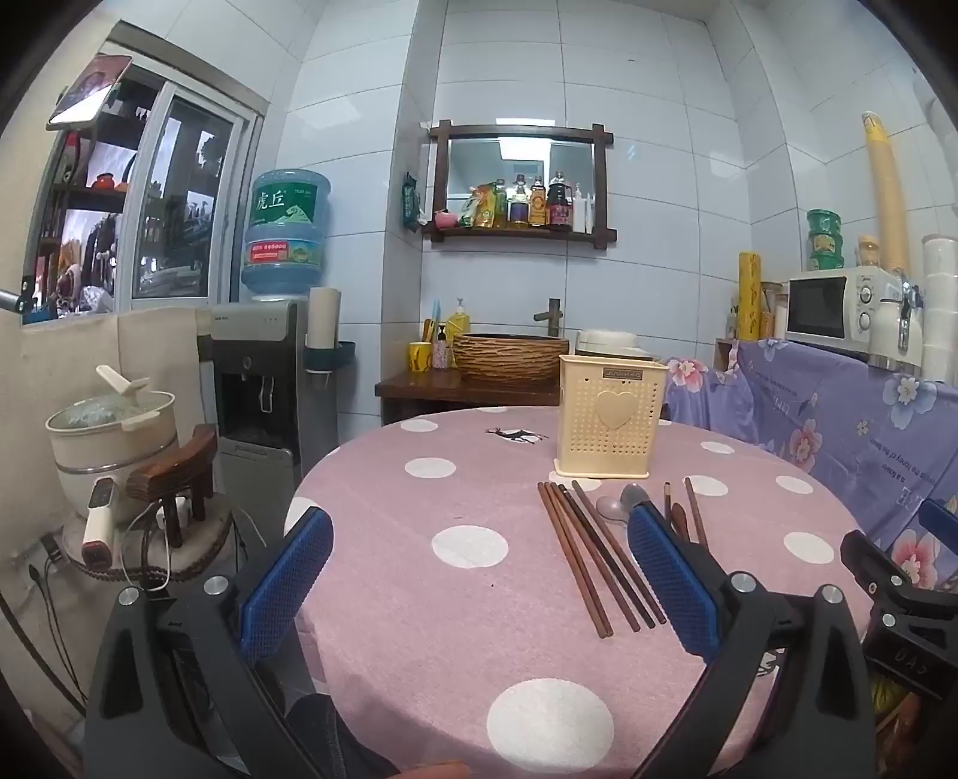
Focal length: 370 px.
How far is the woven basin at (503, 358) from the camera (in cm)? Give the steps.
Real span: about 14.0 cm
Edge pixels: (508, 382), (511, 335)
Span in pixels = sqrt((511 - 508)^2 + (382 - 335)^2) = 47 px
Distance from the camera = focal length * real span / span in pixels = 370 * 14.0 / 47 = 110.2 cm
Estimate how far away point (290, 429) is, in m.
0.939
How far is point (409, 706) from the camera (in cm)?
15.0
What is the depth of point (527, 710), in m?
0.150
